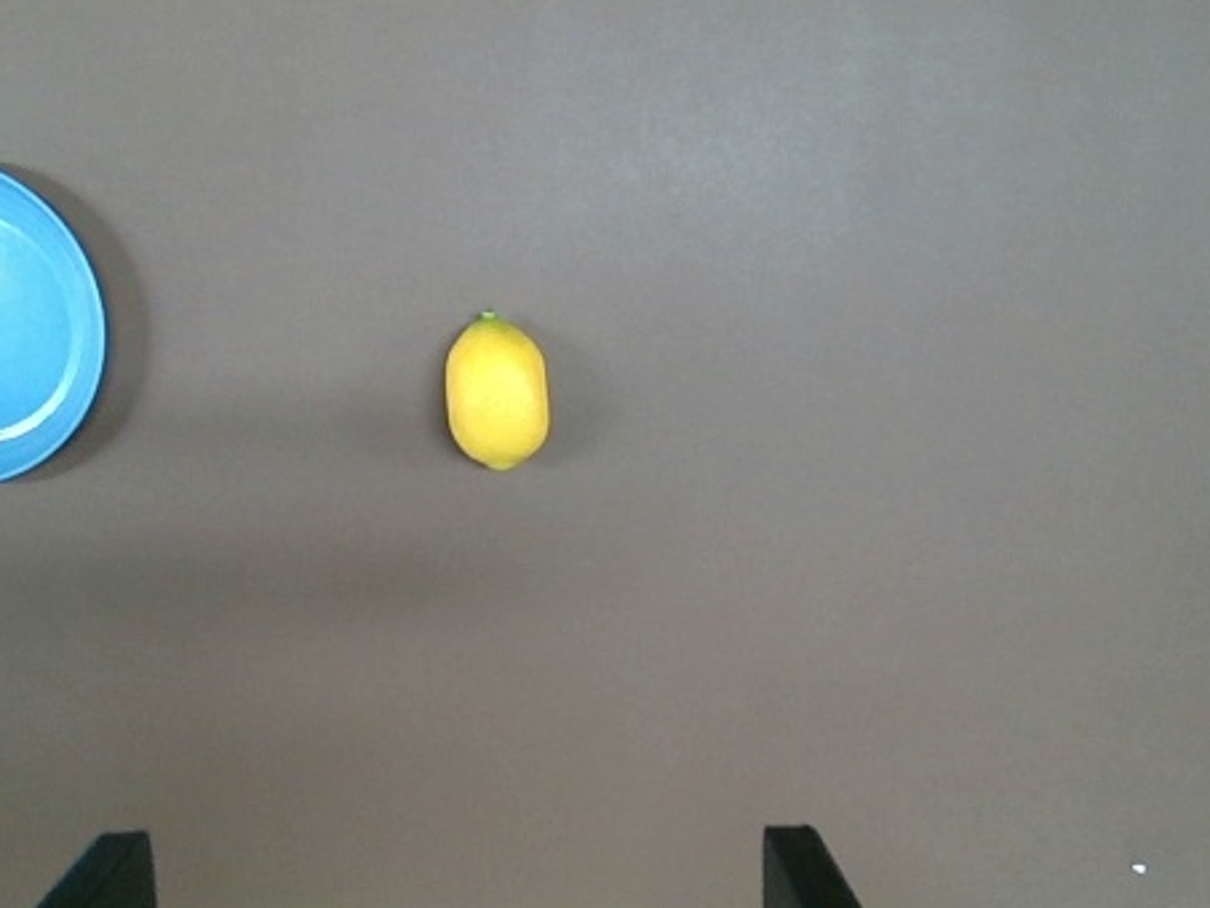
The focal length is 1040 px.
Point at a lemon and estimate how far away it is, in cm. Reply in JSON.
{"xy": [498, 369], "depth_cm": 58.6}
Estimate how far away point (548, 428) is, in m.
0.61
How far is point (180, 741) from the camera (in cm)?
69.5
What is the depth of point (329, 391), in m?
0.65
